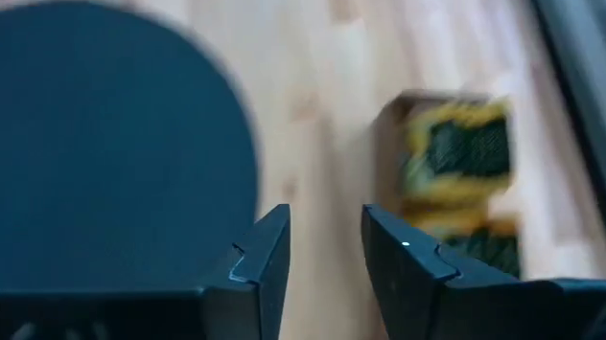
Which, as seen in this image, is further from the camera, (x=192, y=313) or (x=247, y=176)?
(x=247, y=176)

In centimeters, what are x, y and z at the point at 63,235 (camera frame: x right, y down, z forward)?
(-20.8, 5.7, 26.8)

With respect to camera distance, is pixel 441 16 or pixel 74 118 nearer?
pixel 74 118

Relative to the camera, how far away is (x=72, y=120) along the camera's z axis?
0.288 metres

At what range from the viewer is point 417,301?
69mm

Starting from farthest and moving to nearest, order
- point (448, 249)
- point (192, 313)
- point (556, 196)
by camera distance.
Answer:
point (556, 196) → point (448, 249) → point (192, 313)

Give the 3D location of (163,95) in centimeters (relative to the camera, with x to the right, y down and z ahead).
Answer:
(-13.3, -7.1, 29.5)

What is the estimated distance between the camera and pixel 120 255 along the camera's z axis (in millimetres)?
266

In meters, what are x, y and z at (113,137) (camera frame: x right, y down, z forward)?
(-0.175, -0.030, 0.286)

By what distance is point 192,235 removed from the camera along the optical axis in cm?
27.0

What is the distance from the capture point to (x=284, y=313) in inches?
10.29

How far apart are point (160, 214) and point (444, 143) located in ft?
0.788

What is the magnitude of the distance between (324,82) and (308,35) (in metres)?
0.054

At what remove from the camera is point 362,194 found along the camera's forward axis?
0.283 metres

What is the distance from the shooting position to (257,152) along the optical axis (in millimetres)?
287

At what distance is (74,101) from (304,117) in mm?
219

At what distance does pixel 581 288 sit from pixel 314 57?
0.988 ft

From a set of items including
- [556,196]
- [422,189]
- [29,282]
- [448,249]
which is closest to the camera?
[448,249]

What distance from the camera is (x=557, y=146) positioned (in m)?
0.295

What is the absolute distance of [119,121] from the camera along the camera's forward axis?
0.948ft

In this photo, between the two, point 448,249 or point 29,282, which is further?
point 29,282

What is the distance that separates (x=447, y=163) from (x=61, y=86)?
35.0 cm

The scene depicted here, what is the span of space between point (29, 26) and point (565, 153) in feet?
1.768
